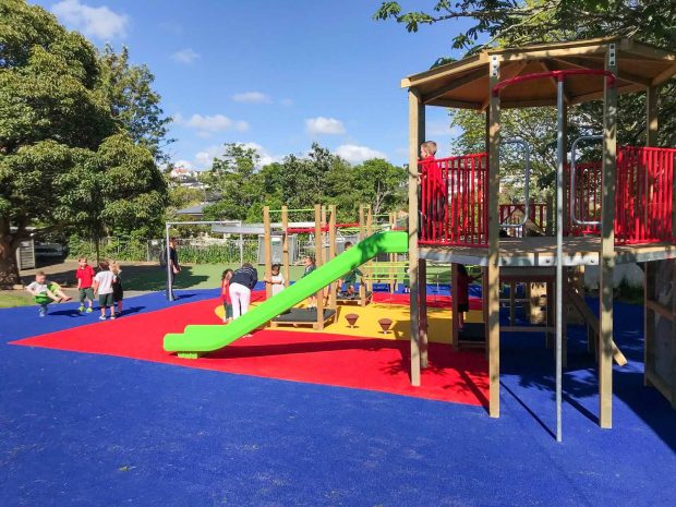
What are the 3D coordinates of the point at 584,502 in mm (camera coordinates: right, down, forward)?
(2132, 2146, 4270)

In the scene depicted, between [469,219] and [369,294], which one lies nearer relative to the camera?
[469,219]

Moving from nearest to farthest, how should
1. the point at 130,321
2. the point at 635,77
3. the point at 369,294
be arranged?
the point at 635,77, the point at 130,321, the point at 369,294

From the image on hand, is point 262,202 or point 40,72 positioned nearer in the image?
point 40,72

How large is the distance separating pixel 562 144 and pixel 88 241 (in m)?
37.5

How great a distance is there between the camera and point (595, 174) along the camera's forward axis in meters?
7.64

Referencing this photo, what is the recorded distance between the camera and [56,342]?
1096 centimetres

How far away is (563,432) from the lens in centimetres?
575

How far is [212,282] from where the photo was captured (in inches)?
948

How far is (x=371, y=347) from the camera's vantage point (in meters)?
10.2

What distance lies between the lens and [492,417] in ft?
20.5

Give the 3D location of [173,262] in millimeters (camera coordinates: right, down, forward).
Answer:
(-5967, 317, 17984)

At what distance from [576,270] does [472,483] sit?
23.5 ft

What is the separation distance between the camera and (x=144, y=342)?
1095 cm

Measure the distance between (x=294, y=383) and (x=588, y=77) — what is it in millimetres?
6936

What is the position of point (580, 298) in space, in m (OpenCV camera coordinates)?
(4.31, 0.80, 8.80)

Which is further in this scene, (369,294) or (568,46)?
(369,294)

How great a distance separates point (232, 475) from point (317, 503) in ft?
3.24

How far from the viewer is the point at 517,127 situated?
88.0 ft

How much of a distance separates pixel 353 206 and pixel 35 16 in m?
32.9

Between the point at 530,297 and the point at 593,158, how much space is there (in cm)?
377

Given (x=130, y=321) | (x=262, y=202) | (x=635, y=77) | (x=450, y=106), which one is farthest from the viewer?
(x=262, y=202)

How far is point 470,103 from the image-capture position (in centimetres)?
945
